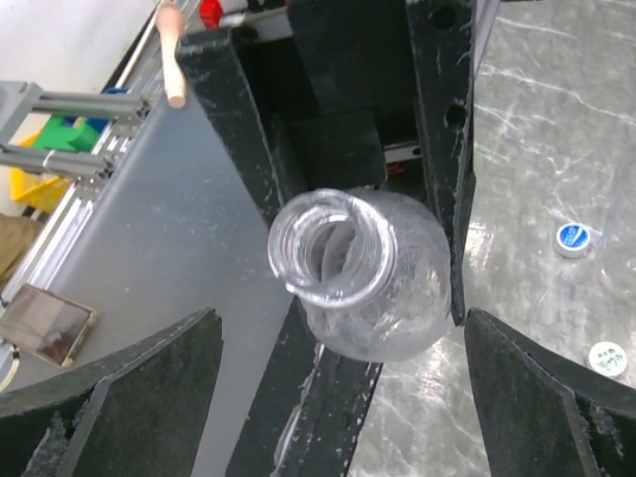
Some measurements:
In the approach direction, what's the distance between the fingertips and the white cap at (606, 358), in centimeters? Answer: Measured along the approach axis, the fingertips are short of the white cap at (606, 358) by 10.6 centimeters.
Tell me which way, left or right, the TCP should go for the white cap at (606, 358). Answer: Aligning the TCP with the white cap at (606, 358) requires a shift to the right.
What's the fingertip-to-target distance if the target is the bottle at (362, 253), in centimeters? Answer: From the fingertips, the distance to the bottle at (362, 253) comes to 3.5 centimeters.
